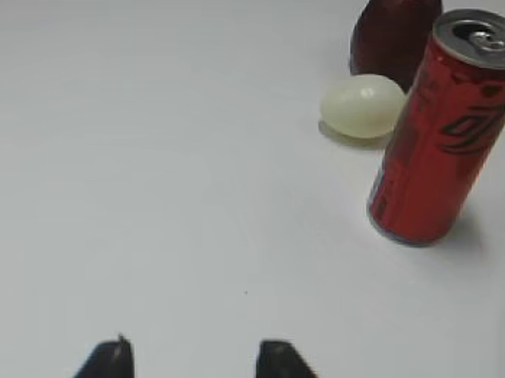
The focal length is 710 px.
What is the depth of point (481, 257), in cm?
43.9
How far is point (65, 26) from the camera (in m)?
0.599
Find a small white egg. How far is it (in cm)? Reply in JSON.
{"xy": [362, 105], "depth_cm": 48.8}
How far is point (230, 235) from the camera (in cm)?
44.1
